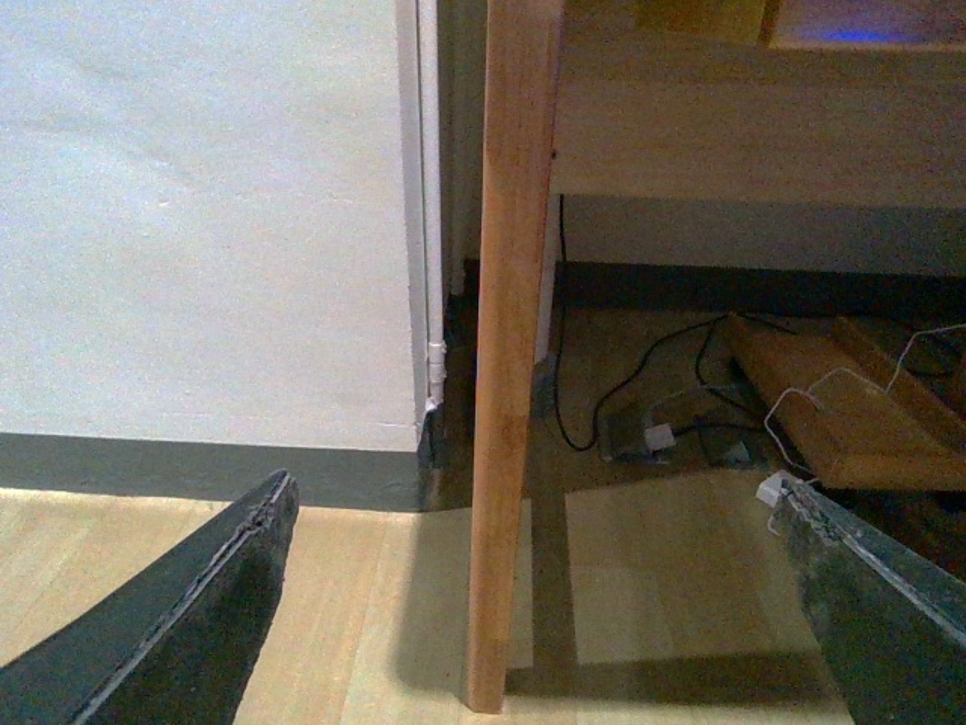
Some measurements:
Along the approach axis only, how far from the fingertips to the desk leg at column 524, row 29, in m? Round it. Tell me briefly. I'd say 0.28 m.
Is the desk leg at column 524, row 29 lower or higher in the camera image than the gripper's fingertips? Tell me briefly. In the camera image, the desk leg at column 524, row 29 appears higher than the gripper's fingertips.
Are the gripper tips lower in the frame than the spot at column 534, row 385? Yes.
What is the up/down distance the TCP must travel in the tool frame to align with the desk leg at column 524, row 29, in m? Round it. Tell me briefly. 0.07 m up.
